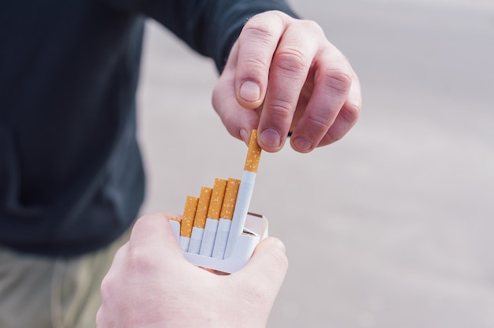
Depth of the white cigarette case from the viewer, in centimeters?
51.1
